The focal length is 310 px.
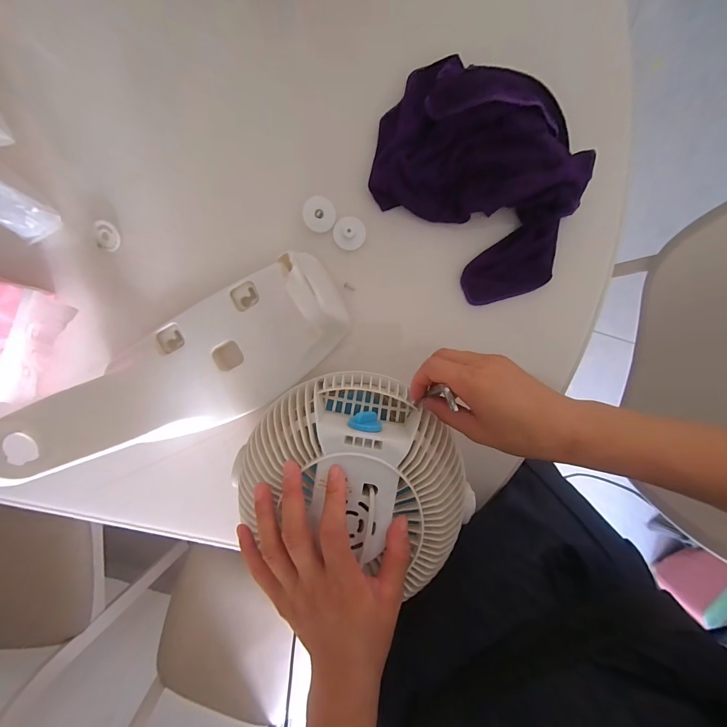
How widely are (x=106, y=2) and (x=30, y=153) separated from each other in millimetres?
186

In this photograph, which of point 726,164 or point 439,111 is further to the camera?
point 726,164

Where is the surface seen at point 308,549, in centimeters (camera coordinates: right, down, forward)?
(-3.9, 13.3, 22.1)

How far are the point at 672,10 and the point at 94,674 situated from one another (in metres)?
2.567

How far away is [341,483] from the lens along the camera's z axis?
23.1cm

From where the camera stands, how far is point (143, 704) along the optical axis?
29.25 inches

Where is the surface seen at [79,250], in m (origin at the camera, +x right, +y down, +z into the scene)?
(-0.322, -0.128, 0.353)

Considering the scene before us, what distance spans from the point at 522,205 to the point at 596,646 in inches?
14.81

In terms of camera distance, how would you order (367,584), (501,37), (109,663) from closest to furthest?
(367,584) < (501,37) < (109,663)

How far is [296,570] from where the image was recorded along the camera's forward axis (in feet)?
0.740

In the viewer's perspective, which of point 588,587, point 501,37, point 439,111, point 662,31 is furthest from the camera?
point 662,31

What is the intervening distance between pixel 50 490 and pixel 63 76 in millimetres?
499

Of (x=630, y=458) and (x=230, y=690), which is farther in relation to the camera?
(x=230, y=690)

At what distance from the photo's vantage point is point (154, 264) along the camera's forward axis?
0.366m

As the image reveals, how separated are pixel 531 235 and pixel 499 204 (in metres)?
0.046

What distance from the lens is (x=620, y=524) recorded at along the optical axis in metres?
1.104

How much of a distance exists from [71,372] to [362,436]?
1.225 feet

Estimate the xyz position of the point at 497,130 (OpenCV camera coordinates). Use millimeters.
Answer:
(130, -226, 302)

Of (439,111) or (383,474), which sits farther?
(439,111)

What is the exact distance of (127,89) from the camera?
368 mm

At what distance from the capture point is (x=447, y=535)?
0.838 ft

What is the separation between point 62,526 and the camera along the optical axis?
774mm

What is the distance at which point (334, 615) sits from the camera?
0.212m
